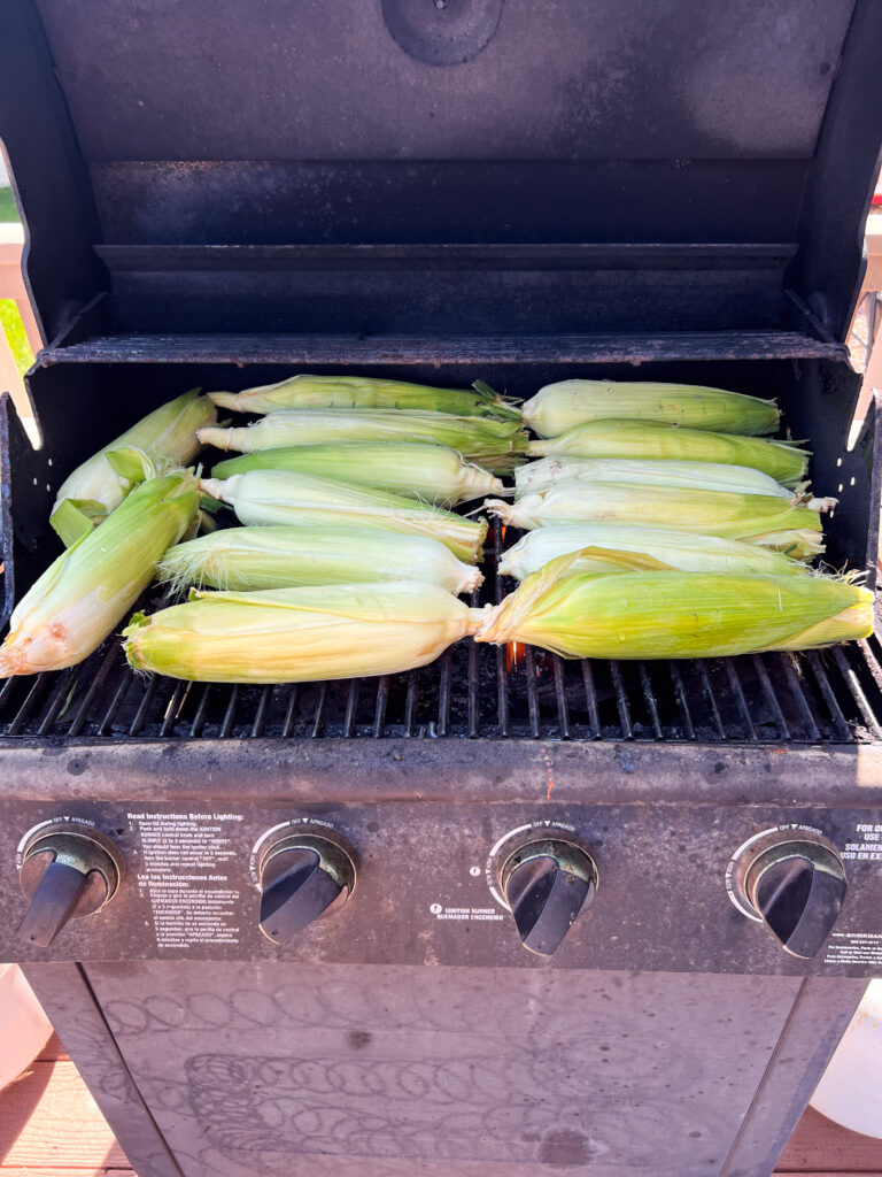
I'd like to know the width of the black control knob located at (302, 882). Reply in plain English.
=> A grasp on the black control knob located at (302, 882) requires a jaw opening of about 2.2 inches.
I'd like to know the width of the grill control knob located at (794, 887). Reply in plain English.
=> A grasp on the grill control knob located at (794, 887) requires a jaw opening of about 2.4 inches.
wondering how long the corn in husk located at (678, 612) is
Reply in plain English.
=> The real-world length of the corn in husk located at (678, 612) comes to approximately 10.0 inches.
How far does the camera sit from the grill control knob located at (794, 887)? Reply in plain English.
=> Looking through the camera, the grill control knob located at (794, 887) is about 25.7 inches away.
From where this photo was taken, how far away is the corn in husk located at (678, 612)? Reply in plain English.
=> The corn in husk located at (678, 612) is at a depth of 28.8 inches.
